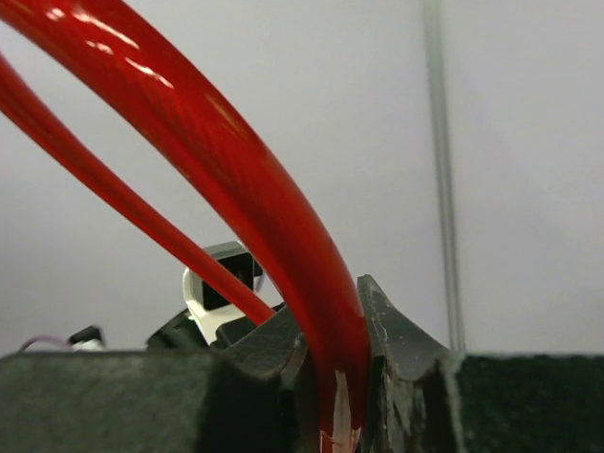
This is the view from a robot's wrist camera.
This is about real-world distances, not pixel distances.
Prompt: Please estimate how far the point at x=384, y=162 lies from the point at x=453, y=200. Round it.
Response: Roughly 20 cm in a straight line.

Prompt: what is distance of the point at x=443, y=297 to the camera
Round it.
Response: About 107 cm from the camera.

Prompt: Report the depth value at the point at x=330, y=269. Round it.
Response: Around 8 cm.

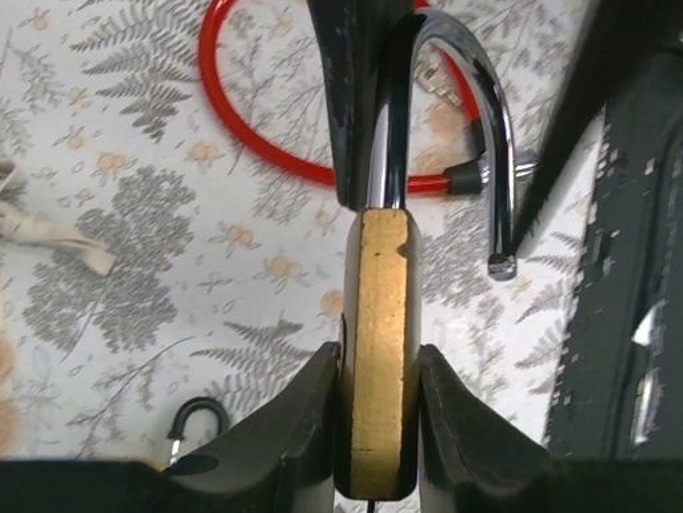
Prompt: Please estimate how far the point at x=548, y=506 lies from the point at x=455, y=179. Round it.
Response: Roughly 35 cm in a straight line.

Prompt: what is distance of the point at x=615, y=250 to the camera
Round it.
Response: About 39 cm from the camera.

Prompt: Report the depth value at the point at x=284, y=422. Round it.
Response: Around 9 cm.

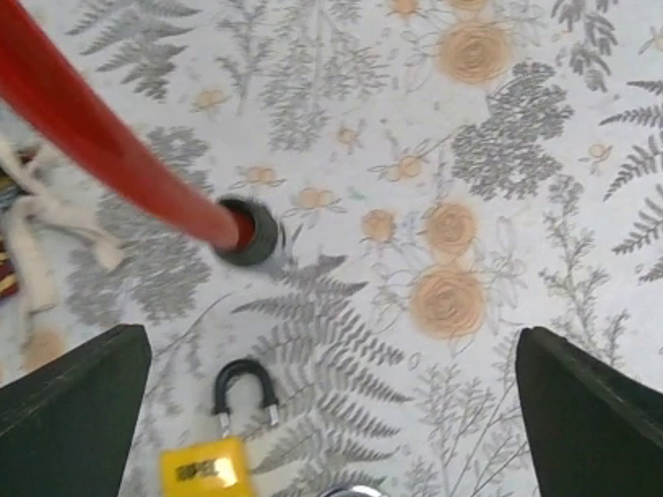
Prompt: Please estimate how far the point at x=309, y=475 lies from the point at x=17, y=210. Round it.
Response: Roughly 24 cm in a straight line.

Prompt: what is distance of the point at x=132, y=382 to the camera
Round it.
Response: About 14 cm from the camera.

Prompt: Report the depth value at the point at x=319, y=21. Round it.
Response: Around 43 cm.

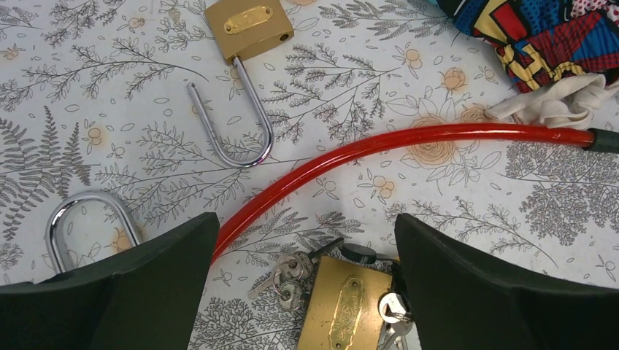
Prompt: Please estimate how far the point at x=493, y=162 lies from the point at x=368, y=289. Round it.
Response: Roughly 14 cm in a straight line.

Prompt: what is distance of the point at x=452, y=297 to the camera
Round it.
Response: About 9 cm from the camera.

Prompt: Report the depth value at the point at x=428, y=78. Round it.
Response: Around 25 cm.

